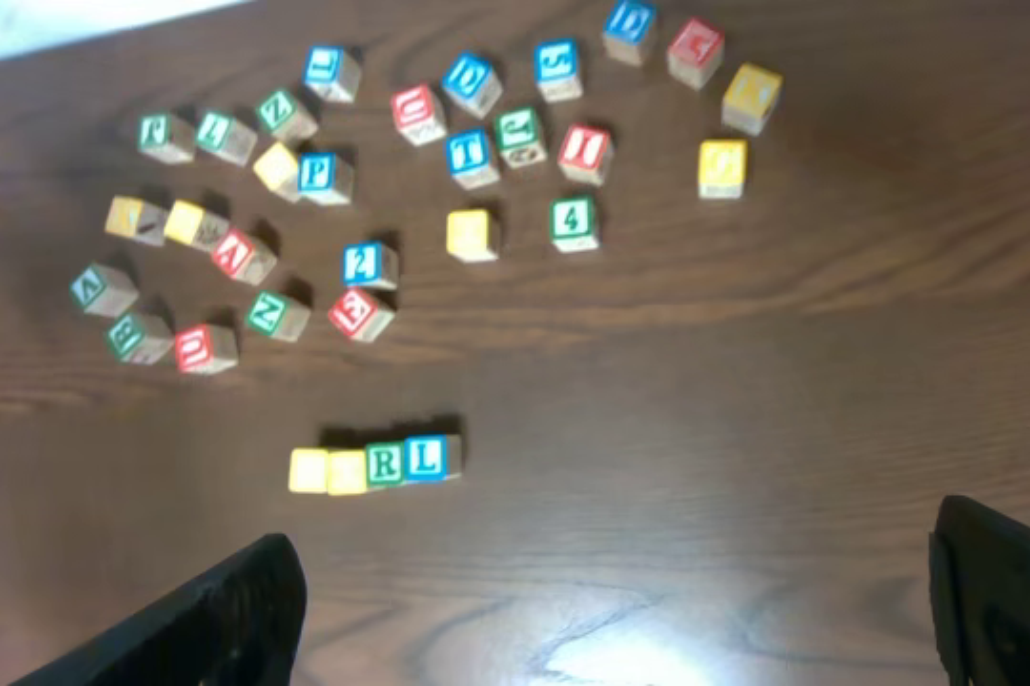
Input: A vertical line starts at the photo's centre and slides sideways. To cross the cube @ (752, 94) before reaching a side edge, which way should it slide, right or left?
Output: right
Input: Is it false that the yellow block @ (308, 458) sits right of the photo's centre?
Output: yes
Input: If you counted objects on each side of the photo's vertical midline, which side's count, left or right, would include the cube @ (752, 94)?
Output: right
Input: Which side of the photo, bottom or top, should a crop start from so that the yellow block @ (308, 458) disappears before the cube @ (752, 94)?
Output: bottom
